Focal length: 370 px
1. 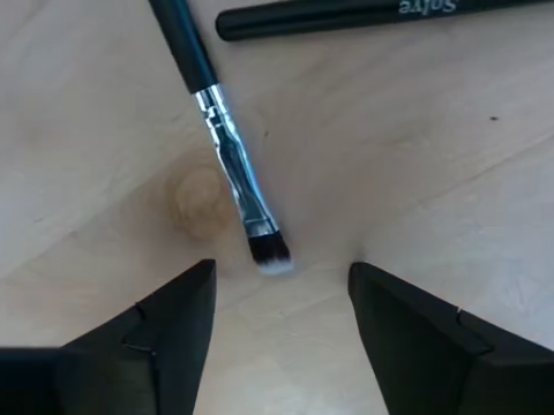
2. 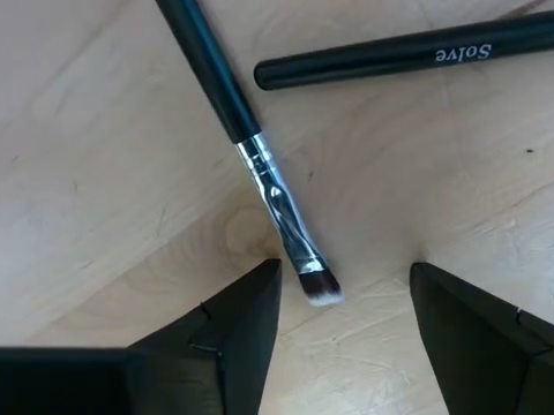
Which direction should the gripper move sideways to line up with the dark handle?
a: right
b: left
a
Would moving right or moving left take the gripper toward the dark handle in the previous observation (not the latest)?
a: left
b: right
a
